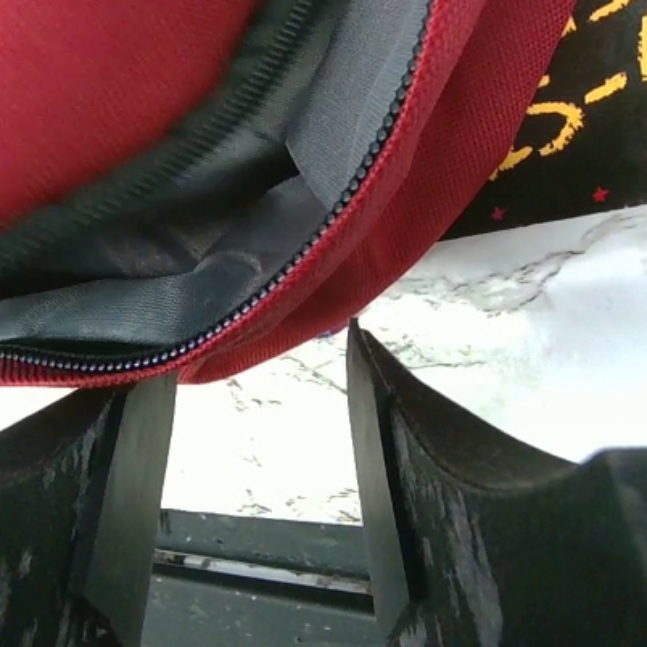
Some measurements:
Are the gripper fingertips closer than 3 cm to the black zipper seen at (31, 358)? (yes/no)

No.

